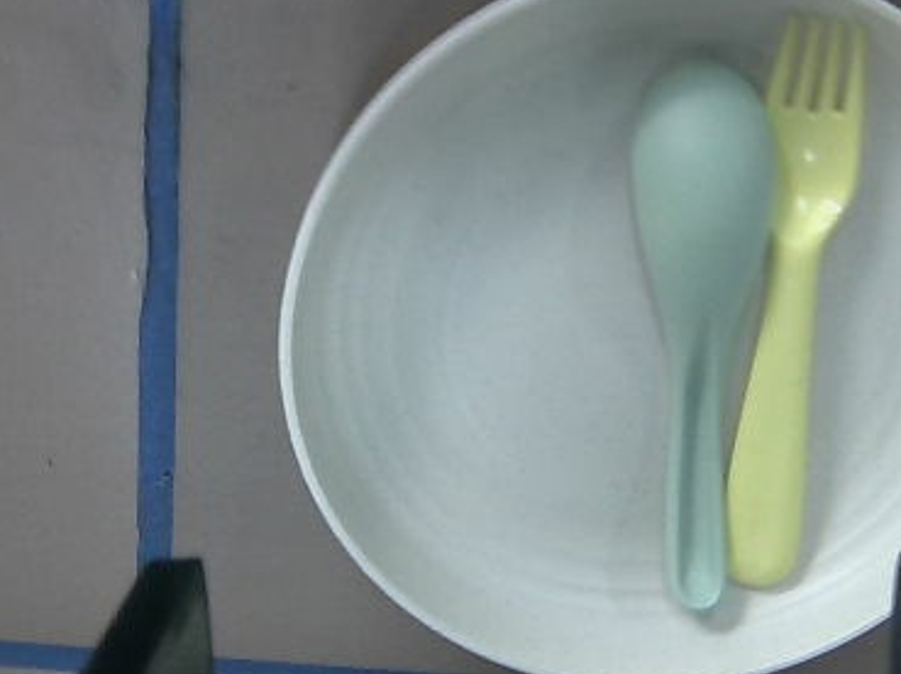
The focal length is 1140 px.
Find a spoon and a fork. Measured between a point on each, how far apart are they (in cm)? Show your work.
Spoon: at (704, 162), depth ≈ 28.0 cm
Fork: at (819, 67), depth ≈ 27.7 cm
Offset in the image plane ≈ 3.6 cm
Depth offset = 28.0 − 27.7 = 0.3 cm
Straight-line distance = √(offset in the image plane² + depth offset²) = √(3.6² + 0.3²) = 3.6 cm
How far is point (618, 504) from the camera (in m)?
0.33
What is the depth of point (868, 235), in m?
0.31
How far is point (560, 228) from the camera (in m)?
0.30
